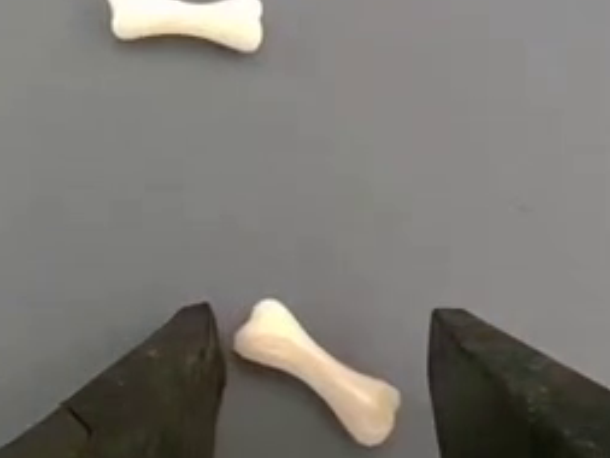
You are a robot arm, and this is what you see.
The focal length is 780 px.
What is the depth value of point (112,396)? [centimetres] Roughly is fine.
about 7cm

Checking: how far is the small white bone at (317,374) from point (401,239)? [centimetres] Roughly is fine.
about 3cm

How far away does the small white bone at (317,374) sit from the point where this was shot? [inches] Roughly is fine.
about 4in

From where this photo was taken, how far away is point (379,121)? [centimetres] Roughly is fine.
about 13cm

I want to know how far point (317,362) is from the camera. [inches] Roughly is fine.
about 4in

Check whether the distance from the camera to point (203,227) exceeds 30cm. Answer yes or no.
no

